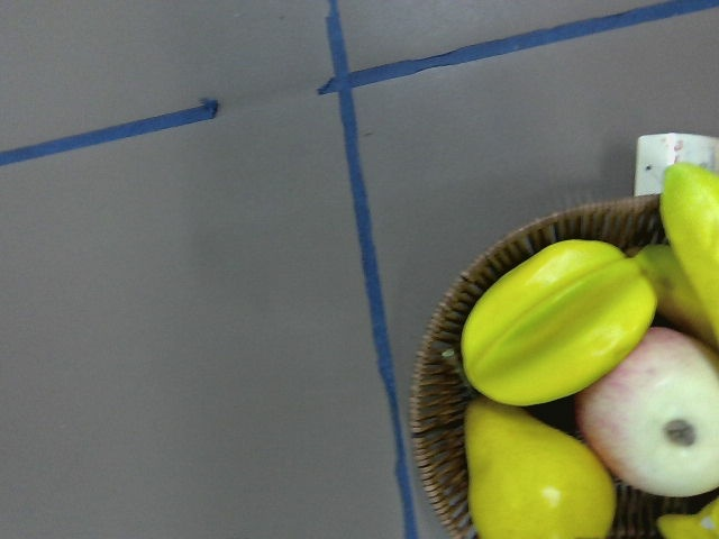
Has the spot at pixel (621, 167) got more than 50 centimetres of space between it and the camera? Nope
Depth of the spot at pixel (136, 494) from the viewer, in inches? Somewhere near 14.2 inches.
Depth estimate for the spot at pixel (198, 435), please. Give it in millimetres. The depth is 356 millimetres.
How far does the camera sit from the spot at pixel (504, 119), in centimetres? Its depth is about 33.1 centimetres.
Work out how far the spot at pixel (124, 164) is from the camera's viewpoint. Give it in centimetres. Looks like 36.5 centimetres.
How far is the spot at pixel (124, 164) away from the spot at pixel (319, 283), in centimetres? roughly 16.3 centimetres
